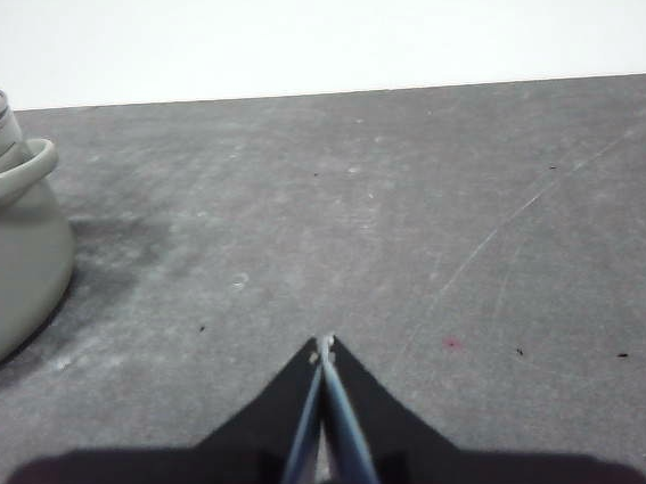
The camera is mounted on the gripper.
Operator: Answer this for the image: the table near (406,206) closer to the camera than the point at (176,329)?
Options: Yes | No
Robot: No
Operator: Answer this for the image: the point at (591,154) closer to the camera than the point at (614,109)?
Options: No | Yes
Robot: Yes
Operator: Answer this for the image: the point at (479,98) closer to the camera than the point at (49,419)?
Options: No | Yes
Robot: No
